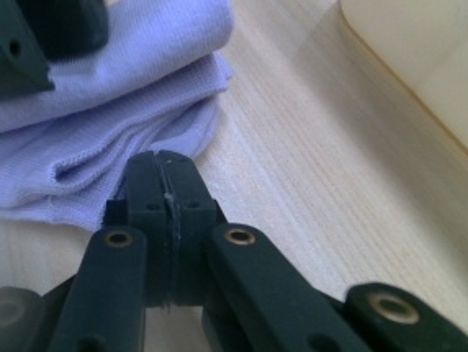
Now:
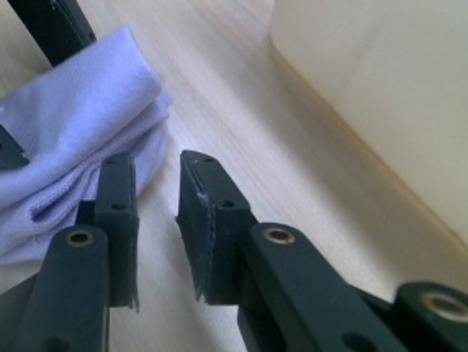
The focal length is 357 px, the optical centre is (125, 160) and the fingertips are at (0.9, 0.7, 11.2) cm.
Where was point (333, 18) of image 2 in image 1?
out of view
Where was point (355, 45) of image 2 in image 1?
out of view
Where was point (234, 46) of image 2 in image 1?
[295, 15]
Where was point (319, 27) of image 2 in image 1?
out of view
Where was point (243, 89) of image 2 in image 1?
[304, 64]
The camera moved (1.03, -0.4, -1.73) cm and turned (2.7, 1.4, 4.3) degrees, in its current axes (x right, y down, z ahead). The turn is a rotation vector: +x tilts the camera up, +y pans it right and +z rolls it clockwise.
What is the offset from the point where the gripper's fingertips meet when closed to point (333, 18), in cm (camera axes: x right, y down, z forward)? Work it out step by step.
Match in image 1: out of view, so can't triangulate
Depth ≈ 11.8 cm
Right of the camera = (x - centre x) × depth / focal length = (333 - 125) × 11.8 / 357 = 6.9 cm
Down from the camera = (y - centre y) × depth / focal length = (18 - 160) × 11.8 / 357 = -4.7 cm
From the fingertips = (right, down, depth) - fingertips = (6.9, -4.7, 11.8) - (0.9, 0.7, 11.2) = (6.0, -5.4, 0.6) cm
Between the fingers? no
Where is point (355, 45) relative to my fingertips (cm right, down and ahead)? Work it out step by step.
Match in image 1: out of view, so can't triangulate
Depth ≈ 11.4 cm
Right of the camera = (x - centre x) × depth / focal length = (355 - 125) × 11.4 / 357 = 7.3 cm
Down from the camera = (y - centre y) × depth / focal length = (45 - 160) × 11.4 / 357 = -3.7 cm
From the fingertips = (right, down, depth) - fingertips = (7.3, -3.7, 11.4) - (0.9, 0.7, 11.2) = (6.4, -4.4, 0.2) cm
Between the fingers? no
